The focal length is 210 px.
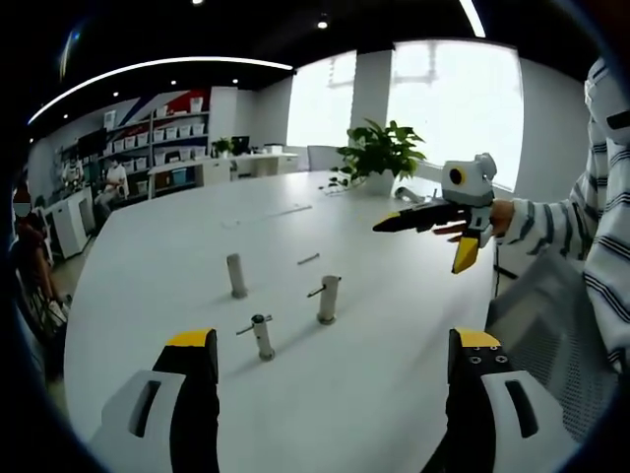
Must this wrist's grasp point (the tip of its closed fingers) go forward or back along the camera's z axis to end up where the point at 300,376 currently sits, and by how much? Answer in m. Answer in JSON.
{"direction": "forward", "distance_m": 0.068}

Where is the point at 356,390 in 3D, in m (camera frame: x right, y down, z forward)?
(0.028, 0.152, 0.172)

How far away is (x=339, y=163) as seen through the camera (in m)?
1.852

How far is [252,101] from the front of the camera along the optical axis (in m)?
4.347

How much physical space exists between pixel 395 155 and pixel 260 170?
317.7cm

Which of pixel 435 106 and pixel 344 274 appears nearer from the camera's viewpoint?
pixel 344 274

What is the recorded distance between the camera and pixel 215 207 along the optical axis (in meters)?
0.627

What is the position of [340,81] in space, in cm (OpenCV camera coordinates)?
(18.4, -266.9, 272.0)

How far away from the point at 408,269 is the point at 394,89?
2.819m

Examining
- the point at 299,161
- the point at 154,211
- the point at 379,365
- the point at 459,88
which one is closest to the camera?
the point at 379,365

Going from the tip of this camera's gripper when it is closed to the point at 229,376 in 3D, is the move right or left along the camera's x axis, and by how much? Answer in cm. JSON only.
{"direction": "left", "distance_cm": 10.8}

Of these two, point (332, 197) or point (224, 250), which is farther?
point (332, 197)

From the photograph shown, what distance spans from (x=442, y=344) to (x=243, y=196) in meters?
0.782

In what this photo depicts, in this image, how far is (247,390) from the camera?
158 mm

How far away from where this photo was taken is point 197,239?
420 mm

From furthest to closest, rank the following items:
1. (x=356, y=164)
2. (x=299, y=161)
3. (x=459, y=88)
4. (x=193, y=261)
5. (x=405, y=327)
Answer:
(x=299, y=161) > (x=459, y=88) > (x=356, y=164) > (x=193, y=261) > (x=405, y=327)

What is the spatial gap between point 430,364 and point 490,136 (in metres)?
2.503

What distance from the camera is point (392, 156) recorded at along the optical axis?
85.0 centimetres

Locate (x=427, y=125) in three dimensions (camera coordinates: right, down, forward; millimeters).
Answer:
(1203, -1413, 2050)

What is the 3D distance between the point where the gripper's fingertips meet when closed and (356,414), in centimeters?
11.3

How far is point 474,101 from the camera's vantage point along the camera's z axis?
1.504 metres

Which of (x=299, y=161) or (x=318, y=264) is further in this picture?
(x=299, y=161)

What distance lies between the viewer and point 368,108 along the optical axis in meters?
2.460

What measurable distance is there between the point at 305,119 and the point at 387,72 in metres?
1.917

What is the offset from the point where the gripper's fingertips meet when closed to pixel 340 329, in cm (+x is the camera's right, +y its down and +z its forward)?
(1.1, 5.3, 13.3)

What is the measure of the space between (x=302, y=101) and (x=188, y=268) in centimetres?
419.7

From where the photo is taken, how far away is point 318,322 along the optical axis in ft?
0.841
